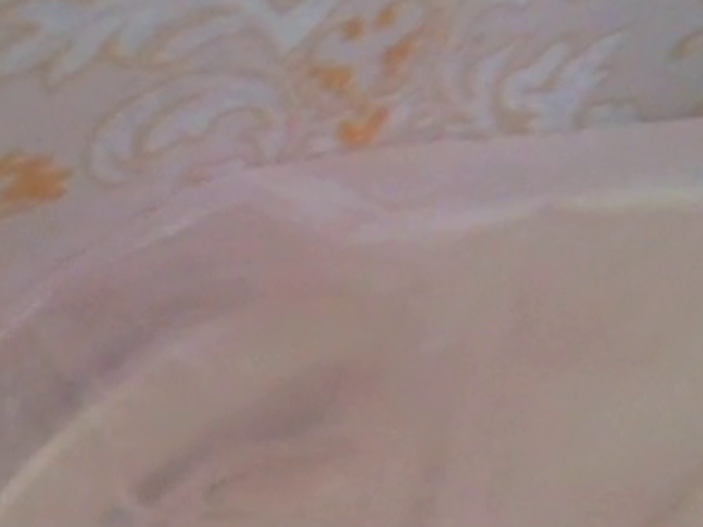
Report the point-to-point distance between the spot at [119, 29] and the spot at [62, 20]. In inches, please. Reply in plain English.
Approximately 0.3 inches.
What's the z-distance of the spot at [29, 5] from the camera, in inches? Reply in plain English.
Close to 3.6 inches.
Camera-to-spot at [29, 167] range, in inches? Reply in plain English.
Around 4.2 inches.
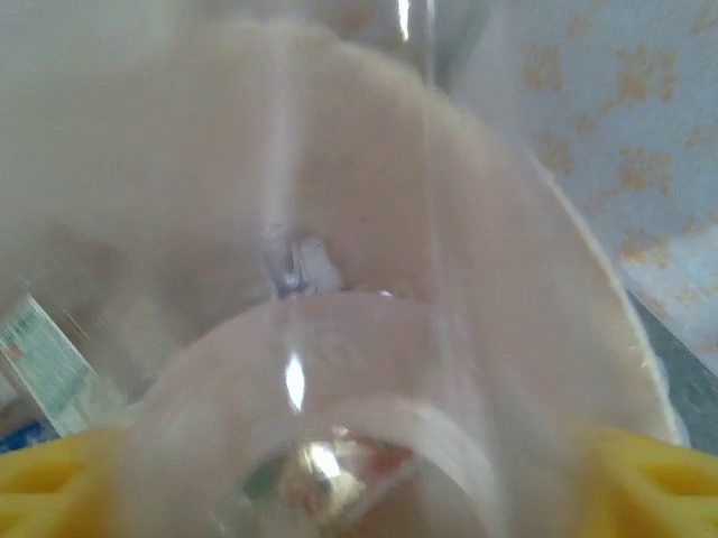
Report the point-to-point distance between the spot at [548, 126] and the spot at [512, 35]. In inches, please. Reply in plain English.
Approximately 3.9 inches.
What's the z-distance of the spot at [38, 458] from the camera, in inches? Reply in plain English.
Close to 2.8 inches.
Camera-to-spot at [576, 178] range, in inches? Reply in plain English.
Around 18.9 inches.
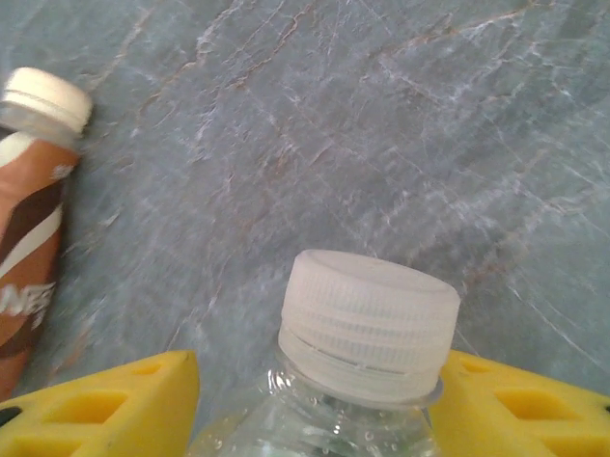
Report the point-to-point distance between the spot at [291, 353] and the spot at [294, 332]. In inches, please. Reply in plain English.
Approximately 0.2 inches.
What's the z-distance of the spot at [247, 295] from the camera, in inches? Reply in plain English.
Close to 5.9 inches.
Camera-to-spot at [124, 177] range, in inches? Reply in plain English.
Around 7.0 inches.
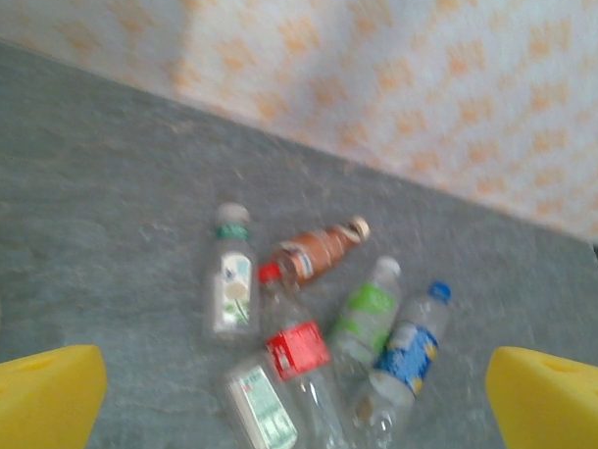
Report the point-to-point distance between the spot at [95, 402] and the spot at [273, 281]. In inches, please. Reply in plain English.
Approximately 14.5 inches.
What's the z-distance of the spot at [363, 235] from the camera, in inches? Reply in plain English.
Close to 21.6 inches.
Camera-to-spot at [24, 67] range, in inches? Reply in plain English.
Around 20.2 inches.
